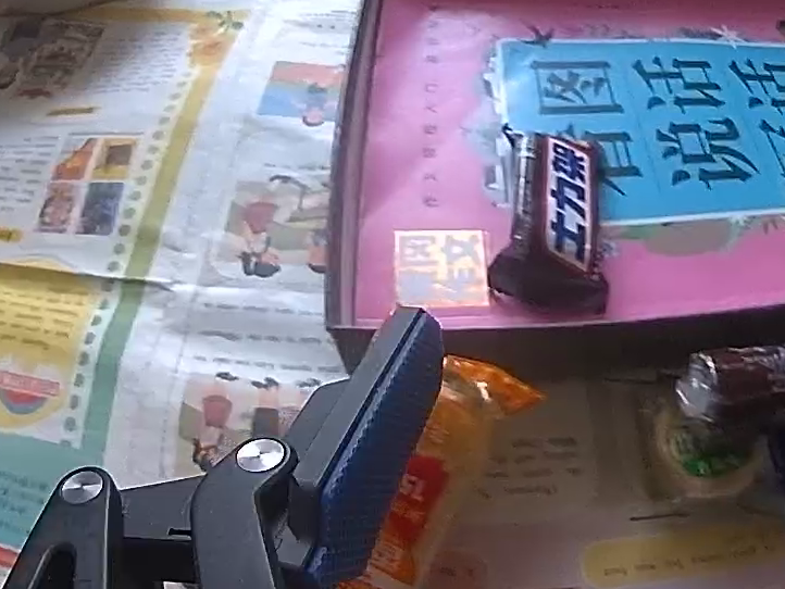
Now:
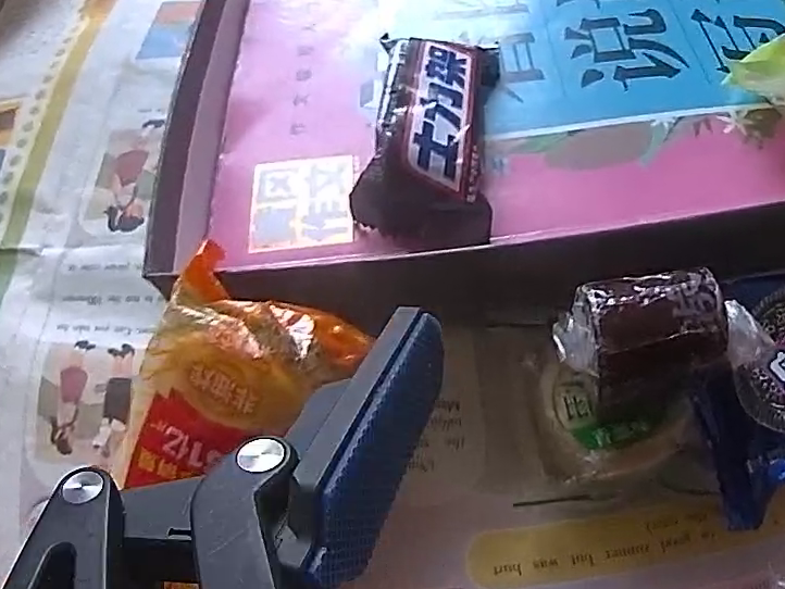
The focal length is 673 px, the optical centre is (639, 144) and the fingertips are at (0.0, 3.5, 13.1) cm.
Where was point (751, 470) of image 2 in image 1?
out of view
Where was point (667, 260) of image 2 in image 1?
[750, 336]
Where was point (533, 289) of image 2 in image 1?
[639, 353]
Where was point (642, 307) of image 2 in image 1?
[748, 371]
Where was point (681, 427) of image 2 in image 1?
[760, 461]
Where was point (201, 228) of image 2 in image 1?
[352, 284]
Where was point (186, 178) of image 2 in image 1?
[343, 241]
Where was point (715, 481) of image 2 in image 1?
[783, 504]
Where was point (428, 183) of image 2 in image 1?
[563, 264]
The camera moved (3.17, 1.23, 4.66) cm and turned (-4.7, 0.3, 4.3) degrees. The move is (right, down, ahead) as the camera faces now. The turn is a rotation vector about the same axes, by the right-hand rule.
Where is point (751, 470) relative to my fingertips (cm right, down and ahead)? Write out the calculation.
Match in image 1: out of view, so can't triangulate
Depth ~ 13.7 cm
Right of the camera ~ 2.5 cm
Down from the camera ~ 7.3 cm
Offset = (right, down, depth) - fingertips = (2.5, 7.3, 13.7) - (0.0, 3.5, 13.1) = (2.5, 3.8, 0.6) cm
Between the fingers? no
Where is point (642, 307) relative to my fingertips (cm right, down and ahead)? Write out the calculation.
Match in image 1: (748, 371)
Lens distortion: small
With the camera's turn undone = (748, 371) rotated by (4.7, -0.3, -4.3) degrees = (756, 303)
Disparity in x = 756 - 642 = 114 px
Pixels from centre = 756 - 639 = 117 px
Depth = (focal length * move right - pixels from centre * move ahead) / disparity = (673 * 3.17 - 117 * 4.66) / 114 = (2133.41 - 545.22) / 114 = 1588.19 / 114 = 13.9 cm
Right of the camera = (x - centre x) * depth / focal length = (642 - 639) * 13.9 / 673 = 0.1 cm
Down from the camera = (y - centre y) * depth / focal length = (307 - 144) * 13.9 / 673 = 3.4 cm
Offset = (right, down, depth) - fingertips = (0.1, 3.4, 13.9) - (0.0, 3.5, 13.1) = (0.1, -0.1, 0.8) cm
Between the fingers? maybe
